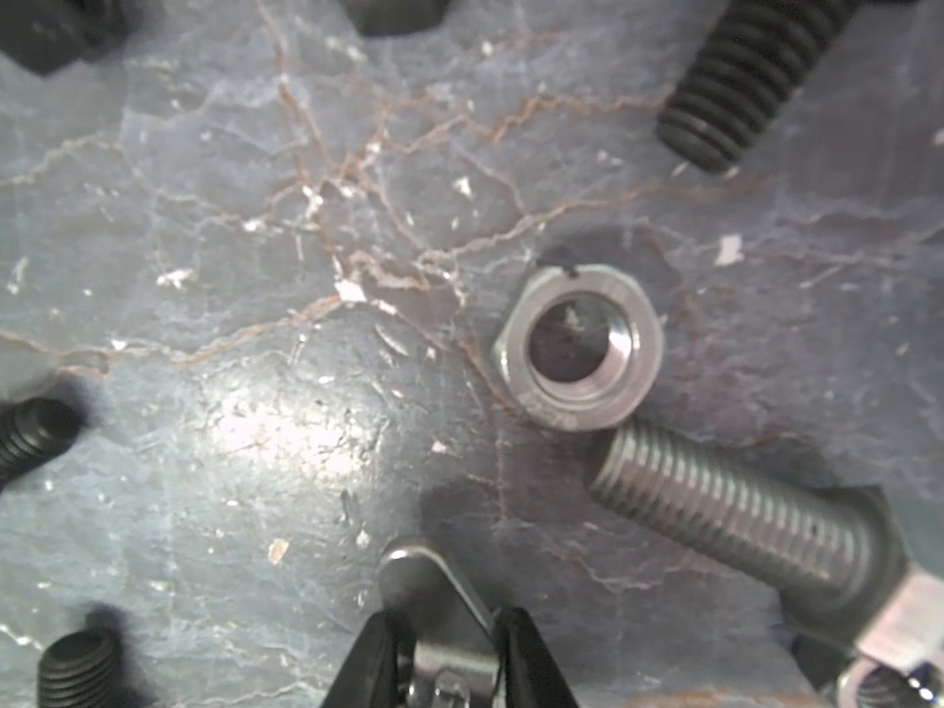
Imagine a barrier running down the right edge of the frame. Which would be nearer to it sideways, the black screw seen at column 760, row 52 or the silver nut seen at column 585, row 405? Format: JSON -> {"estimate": "the black screw"}
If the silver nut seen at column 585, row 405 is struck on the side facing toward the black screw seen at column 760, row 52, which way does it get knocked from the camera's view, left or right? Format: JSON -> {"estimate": "left"}
